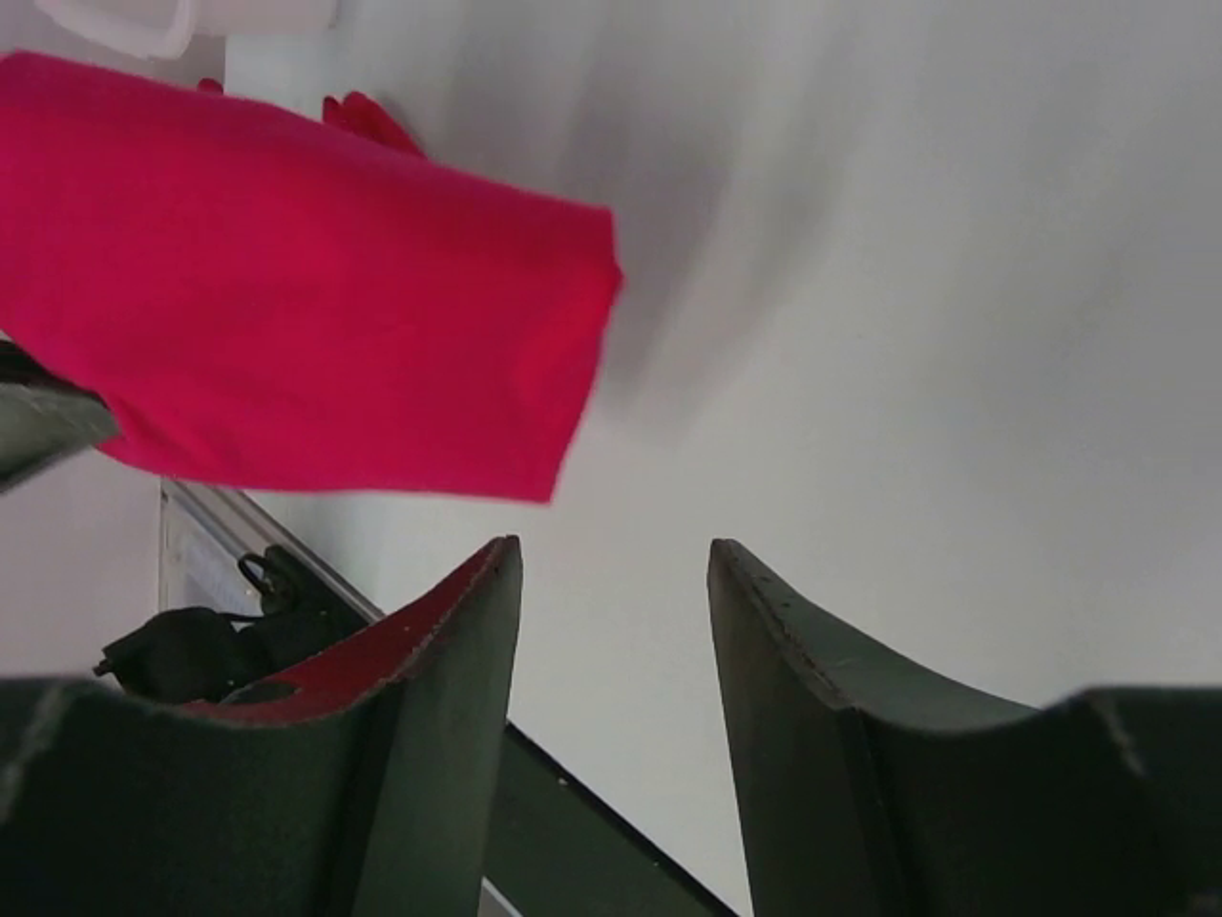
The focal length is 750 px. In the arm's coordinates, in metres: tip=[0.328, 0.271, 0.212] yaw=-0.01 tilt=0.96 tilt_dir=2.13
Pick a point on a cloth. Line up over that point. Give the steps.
Cloth: pixel (298, 306)
Where the gripper would land: (911, 454)
Error right in the image ≈ -0.122 m
Error up in the image ≈ 0.054 m
Image right, in the arm's axes = (cos(yaw), sin(yaw)) = (cos(-0.01), sin(-0.01)) = (1.000, -0.010)
Image up, in the arm's axes = (-sin(yaw), cos(yaw)) = (0.010, 1.000)
Move = error right × image right + error up × image up = -0.122 × (1.000, -0.010) + 0.054 × (0.010, 1.000) = (-0.121, 0.055) m
Target = tip + move = (0.328, 0.271) + (-0.121, 0.055) = (0.207, 0.326) m
Distance to move = √((-0.121)² + 0.055²) = 0.133 m
Lined up to begin with (within 0.02 m)? 0.133 ≥ 0.02, so no
